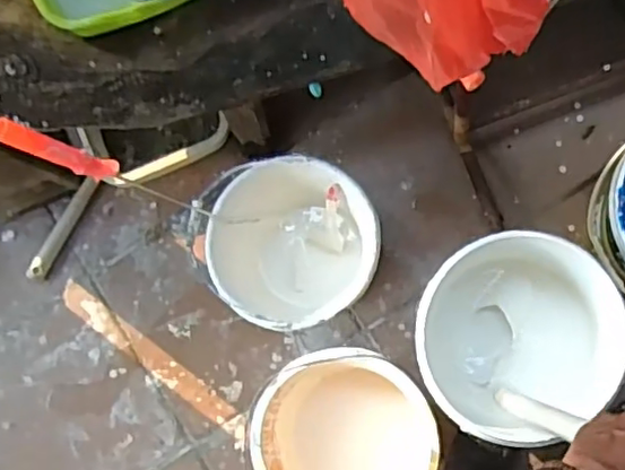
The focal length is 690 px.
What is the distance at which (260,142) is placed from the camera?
1.32 m

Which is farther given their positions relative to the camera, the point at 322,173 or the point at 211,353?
the point at 211,353

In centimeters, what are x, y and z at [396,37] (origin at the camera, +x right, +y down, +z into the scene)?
(8.1, -18.5, 65.8)

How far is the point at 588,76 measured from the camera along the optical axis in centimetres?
123.2

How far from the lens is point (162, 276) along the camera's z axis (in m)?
1.41

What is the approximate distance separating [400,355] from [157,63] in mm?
657

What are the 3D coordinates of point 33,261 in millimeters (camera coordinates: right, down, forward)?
(-523, 56, 1408)

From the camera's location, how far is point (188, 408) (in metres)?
1.35

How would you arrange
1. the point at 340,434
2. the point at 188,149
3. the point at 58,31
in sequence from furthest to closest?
1. the point at 188,149
2. the point at 340,434
3. the point at 58,31

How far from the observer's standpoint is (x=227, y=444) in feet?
4.37

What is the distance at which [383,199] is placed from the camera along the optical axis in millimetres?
1323

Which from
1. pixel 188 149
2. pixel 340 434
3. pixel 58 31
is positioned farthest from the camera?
pixel 188 149

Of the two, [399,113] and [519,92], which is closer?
[519,92]

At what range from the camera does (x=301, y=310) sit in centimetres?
136.1

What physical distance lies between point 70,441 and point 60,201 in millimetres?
468

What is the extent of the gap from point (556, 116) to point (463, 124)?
21.9 centimetres

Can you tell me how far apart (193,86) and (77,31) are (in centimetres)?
17.3

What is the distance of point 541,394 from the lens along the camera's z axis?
1092 mm

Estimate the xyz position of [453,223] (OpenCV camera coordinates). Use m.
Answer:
(0.273, -0.023, 1.296)

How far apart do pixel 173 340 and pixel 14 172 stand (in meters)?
0.43

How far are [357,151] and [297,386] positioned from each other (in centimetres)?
49.0

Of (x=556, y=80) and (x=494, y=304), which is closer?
(x=494, y=304)

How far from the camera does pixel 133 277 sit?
1415 mm
